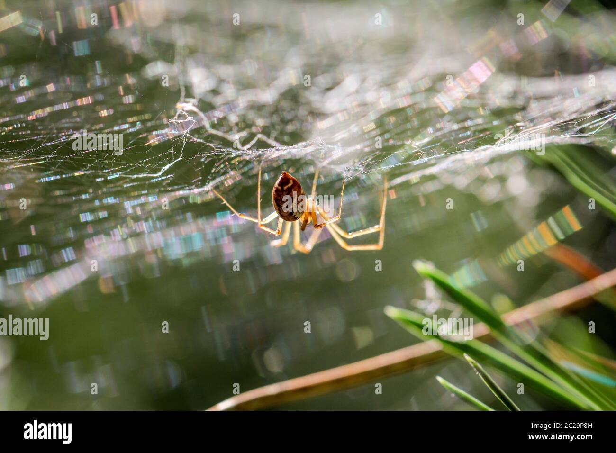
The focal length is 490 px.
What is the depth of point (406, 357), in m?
0.044
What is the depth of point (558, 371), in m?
0.036
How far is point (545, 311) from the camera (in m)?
0.043
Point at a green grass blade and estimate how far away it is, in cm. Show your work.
Pixel: (488, 358)
Endpoints: (385, 308), (590, 406)
Span in the image = √((590 − 385)² + (406 − 308)²) = 227 px
Real span ≈ 1.6 cm
Depth = focal length × real span / span in the image = 490 × 1.6 / 227 = 3.5 cm
